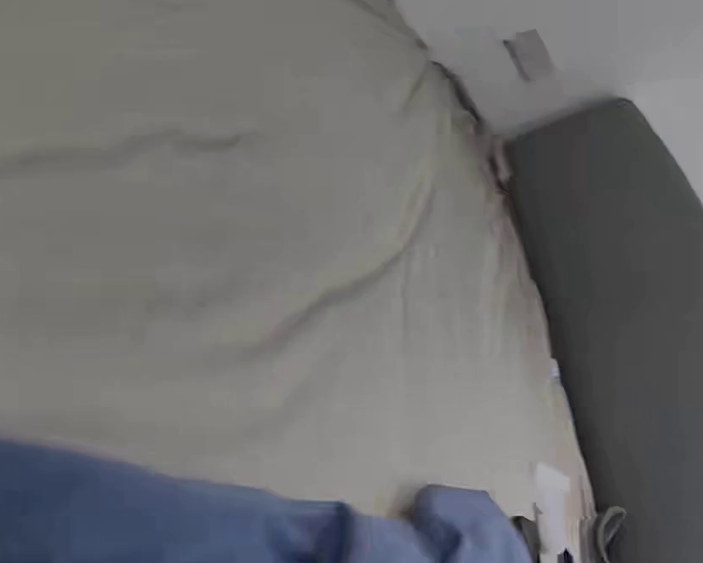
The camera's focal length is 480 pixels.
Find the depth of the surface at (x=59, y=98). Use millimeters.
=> Approx. 197 mm
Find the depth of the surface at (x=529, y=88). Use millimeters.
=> Approx. 1412 mm
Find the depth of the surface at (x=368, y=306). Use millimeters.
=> Approx. 368 mm
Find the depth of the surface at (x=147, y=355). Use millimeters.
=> Approx. 186 mm
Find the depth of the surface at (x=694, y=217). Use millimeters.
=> Approx. 1009 mm
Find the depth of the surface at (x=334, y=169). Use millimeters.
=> Approx. 421 mm
